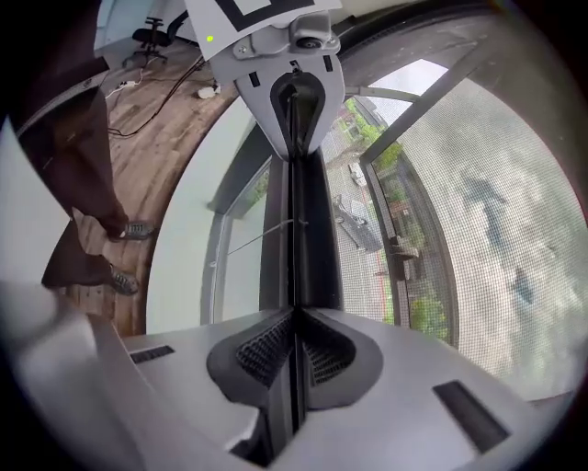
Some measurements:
**Question:** Which is the more distant of the screen bar located at (x=307, y=230) and the surface at (x=199, y=190)?
[1] the surface at (x=199, y=190)
[2] the screen bar located at (x=307, y=230)
**Answer:** 1

**Question:** Which is the more distant of the surface at (x=273, y=229) and the surface at (x=190, y=166)?
[1] the surface at (x=190, y=166)
[2] the surface at (x=273, y=229)
**Answer:** 1

**Question:** Which is the more distant of the surface at (x=383, y=129) and the surface at (x=186, y=230)?
[1] the surface at (x=186, y=230)
[2] the surface at (x=383, y=129)
**Answer:** 1

**Question:** Which is the more distant of the surface at (x=210, y=226) and the surface at (x=175, y=315)?
[1] the surface at (x=175, y=315)
[2] the surface at (x=210, y=226)
**Answer:** 2

**Question:** If you measured straight from the screen bar located at (x=307, y=230) to the surface at (x=190, y=166) with a ruler, what would you get?
[1] 1.669 m
[2] 1.142 m
[3] 0.781 m
[4] 0.535 m
**Answer:** 2

**Question:** What's the distance between the surface at (x=273, y=229) and the surface at (x=186, y=230)?
[1] 1.458 m
[2] 2.431 m
[3] 0.875 m
**Answer:** 3

